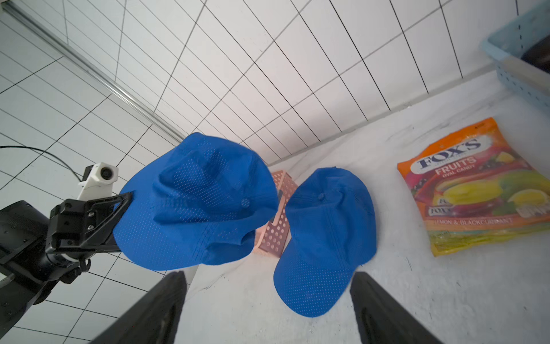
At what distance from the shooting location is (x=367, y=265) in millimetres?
326

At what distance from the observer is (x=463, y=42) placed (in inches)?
14.18

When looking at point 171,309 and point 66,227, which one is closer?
point 171,309

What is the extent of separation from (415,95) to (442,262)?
14.31 inches

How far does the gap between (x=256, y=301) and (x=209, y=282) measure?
0.857 ft

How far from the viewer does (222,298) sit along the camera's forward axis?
55.5 centimetres

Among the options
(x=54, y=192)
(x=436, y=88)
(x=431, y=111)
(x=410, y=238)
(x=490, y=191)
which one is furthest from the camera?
(x=54, y=192)

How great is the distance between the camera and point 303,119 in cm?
60.6

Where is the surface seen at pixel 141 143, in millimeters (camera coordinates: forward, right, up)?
(783, -512, 110)

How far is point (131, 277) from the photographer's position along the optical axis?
658 mm

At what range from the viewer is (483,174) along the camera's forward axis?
25.4cm

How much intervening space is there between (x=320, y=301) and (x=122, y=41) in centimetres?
84.5

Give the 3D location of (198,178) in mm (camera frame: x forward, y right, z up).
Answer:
(245, -87, -8)

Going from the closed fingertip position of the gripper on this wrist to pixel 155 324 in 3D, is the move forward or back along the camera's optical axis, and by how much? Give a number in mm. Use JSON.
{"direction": "back", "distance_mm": 23}

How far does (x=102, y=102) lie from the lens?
73.3cm

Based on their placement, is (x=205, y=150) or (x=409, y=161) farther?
(x=409, y=161)

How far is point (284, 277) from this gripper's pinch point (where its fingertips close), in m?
0.348

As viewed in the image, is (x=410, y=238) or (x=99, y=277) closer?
(x=410, y=238)

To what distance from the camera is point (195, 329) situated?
568 millimetres

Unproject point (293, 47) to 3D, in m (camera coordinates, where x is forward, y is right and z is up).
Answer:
(0.460, 0.063, 0.278)

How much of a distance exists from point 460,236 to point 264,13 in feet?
1.670

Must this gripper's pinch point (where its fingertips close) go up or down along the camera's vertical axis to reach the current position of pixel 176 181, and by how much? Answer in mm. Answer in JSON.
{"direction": "up", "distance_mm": 40}

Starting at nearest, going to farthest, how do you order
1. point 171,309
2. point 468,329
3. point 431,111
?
1. point 171,309
2. point 468,329
3. point 431,111

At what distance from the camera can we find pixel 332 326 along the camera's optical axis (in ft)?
1.034

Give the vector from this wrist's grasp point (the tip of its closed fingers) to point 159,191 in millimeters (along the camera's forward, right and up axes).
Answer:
(146, -135, 28)

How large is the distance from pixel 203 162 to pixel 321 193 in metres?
0.244

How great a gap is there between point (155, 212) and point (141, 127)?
717mm
